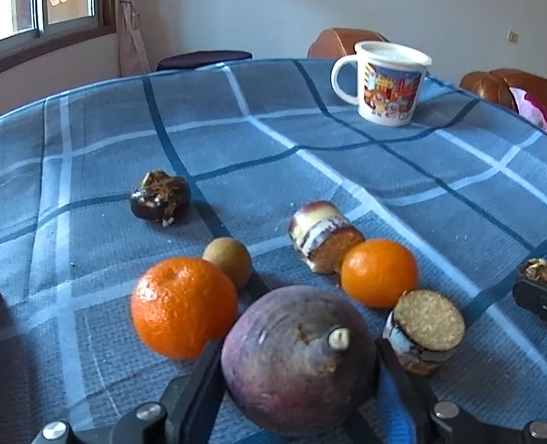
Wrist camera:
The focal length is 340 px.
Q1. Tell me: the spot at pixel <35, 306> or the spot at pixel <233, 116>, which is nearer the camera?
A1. the spot at pixel <35, 306>

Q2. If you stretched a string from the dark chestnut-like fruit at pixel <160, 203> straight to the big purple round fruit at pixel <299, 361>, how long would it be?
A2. approx. 153 millimetres

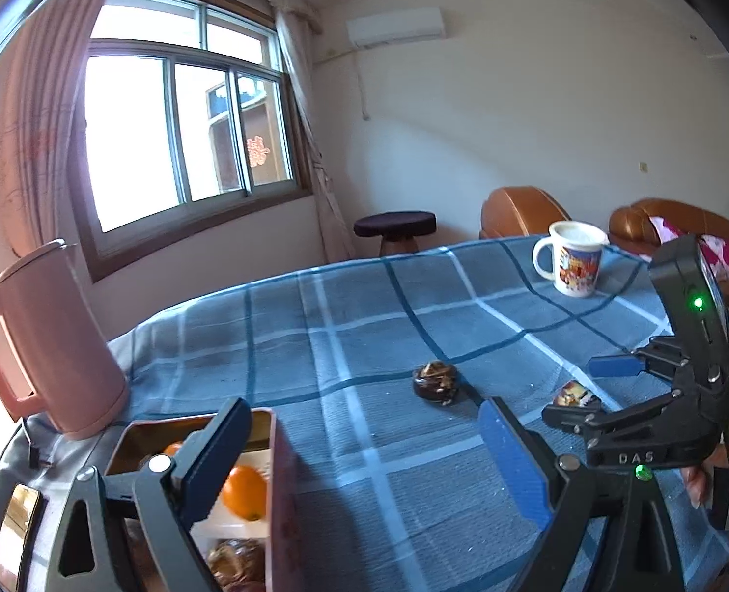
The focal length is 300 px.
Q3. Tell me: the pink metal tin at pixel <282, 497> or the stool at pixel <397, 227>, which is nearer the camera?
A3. the pink metal tin

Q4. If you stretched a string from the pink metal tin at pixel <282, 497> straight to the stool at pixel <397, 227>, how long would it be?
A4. approx. 1985 millimetres

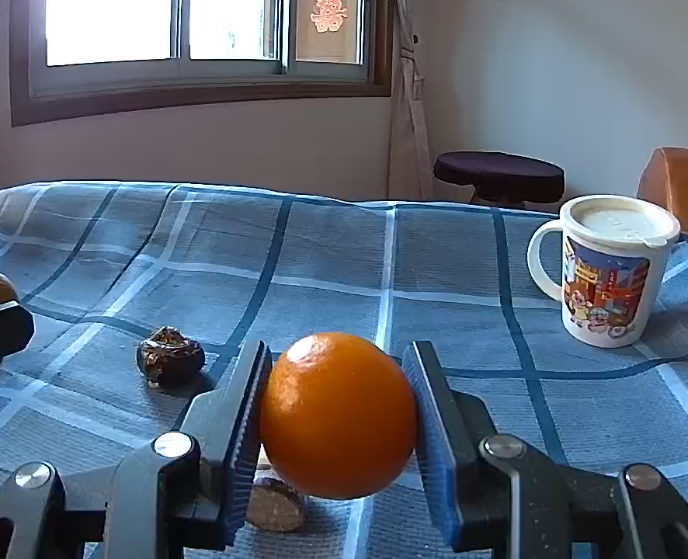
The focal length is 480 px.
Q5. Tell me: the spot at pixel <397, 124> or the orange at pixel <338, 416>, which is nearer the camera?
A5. the orange at pixel <338, 416>

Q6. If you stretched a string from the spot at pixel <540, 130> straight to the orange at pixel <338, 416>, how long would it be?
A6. approx. 2484 millimetres

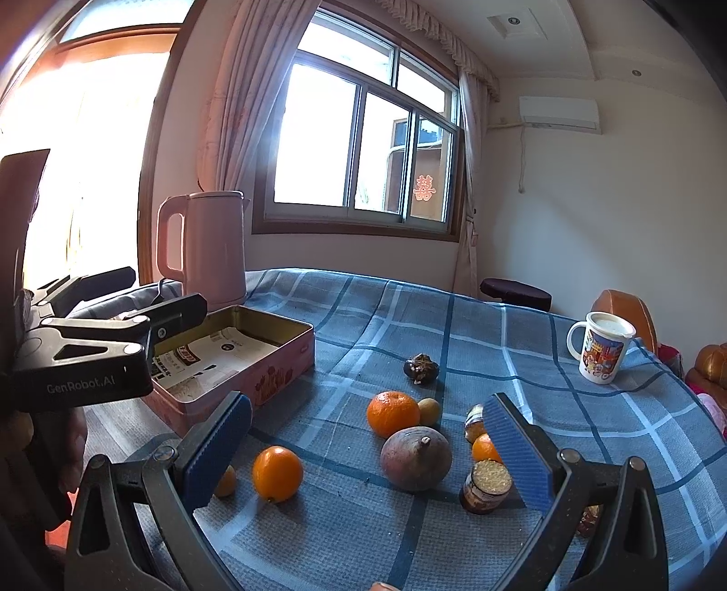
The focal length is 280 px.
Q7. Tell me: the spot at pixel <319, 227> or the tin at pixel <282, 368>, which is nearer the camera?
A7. the tin at pixel <282, 368>

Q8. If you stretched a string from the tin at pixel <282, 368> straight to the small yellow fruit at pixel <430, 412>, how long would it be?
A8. approx. 157 millimetres

